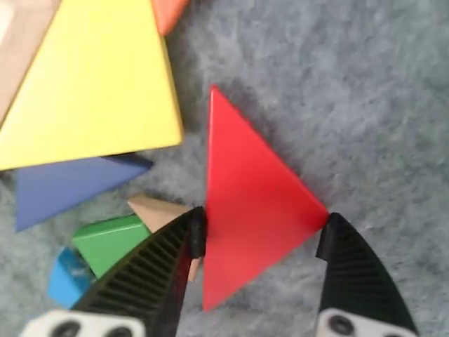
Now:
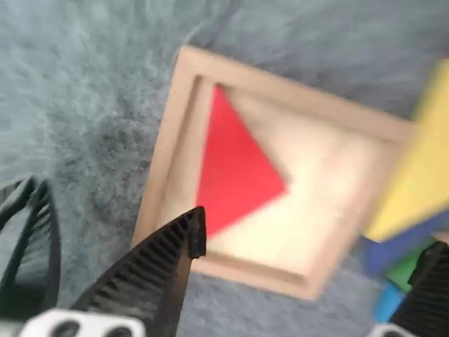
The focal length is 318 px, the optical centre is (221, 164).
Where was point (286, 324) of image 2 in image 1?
out of view
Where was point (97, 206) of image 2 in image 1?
out of view
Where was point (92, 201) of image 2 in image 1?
out of view
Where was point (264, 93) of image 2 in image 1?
out of view
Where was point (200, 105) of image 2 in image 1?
out of view
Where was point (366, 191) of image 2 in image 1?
out of view
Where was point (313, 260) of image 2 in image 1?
out of view
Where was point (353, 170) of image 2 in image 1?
out of view
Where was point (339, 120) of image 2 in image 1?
out of view
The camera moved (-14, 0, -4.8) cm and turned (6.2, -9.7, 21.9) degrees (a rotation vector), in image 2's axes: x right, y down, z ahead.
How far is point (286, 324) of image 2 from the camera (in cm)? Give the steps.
Same point in image 1: out of view, so can't triangulate
Estimated depth ≈ 22.3 cm
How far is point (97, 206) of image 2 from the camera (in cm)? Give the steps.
Same point in image 1: out of view, so can't triangulate
Estimated depth ≈ 18.9 cm
